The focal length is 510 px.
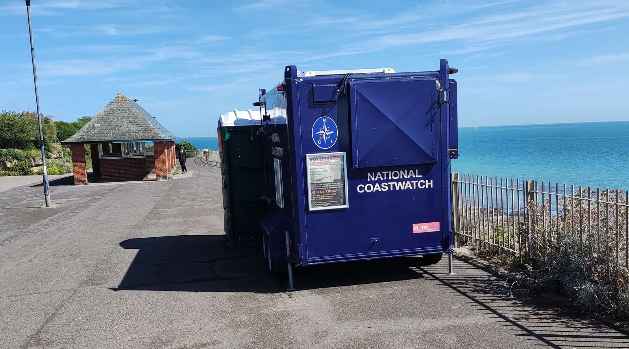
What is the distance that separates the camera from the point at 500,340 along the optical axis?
16.8 feet

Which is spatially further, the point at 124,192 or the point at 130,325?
the point at 124,192

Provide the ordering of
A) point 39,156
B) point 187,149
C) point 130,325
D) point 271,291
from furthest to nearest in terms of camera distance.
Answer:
point 187,149 → point 39,156 → point 271,291 → point 130,325

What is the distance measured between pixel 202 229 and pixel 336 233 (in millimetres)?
6374

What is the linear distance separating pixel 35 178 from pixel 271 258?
3178cm

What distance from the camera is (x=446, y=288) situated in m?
6.95

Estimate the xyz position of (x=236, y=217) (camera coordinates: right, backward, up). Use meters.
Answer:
(-1.50, -9.78, -0.82)

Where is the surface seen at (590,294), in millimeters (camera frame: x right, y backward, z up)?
(3043, -5740, -1325)

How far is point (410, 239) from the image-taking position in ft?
23.4

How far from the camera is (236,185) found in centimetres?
966

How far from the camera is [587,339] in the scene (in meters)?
5.07

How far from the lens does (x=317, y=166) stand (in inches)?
267

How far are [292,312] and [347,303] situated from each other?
73 centimetres

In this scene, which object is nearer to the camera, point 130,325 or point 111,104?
point 130,325

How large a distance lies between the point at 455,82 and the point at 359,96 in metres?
1.43

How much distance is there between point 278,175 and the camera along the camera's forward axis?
7.74 m

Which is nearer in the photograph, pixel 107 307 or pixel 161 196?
pixel 107 307

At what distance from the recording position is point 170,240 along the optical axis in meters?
11.3

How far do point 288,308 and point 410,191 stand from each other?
228 centimetres

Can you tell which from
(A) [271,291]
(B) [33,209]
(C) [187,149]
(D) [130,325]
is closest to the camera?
(D) [130,325]

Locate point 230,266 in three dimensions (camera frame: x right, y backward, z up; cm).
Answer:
(-144, -873, -158)

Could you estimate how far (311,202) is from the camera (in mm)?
6841

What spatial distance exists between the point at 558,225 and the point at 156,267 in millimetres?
6379
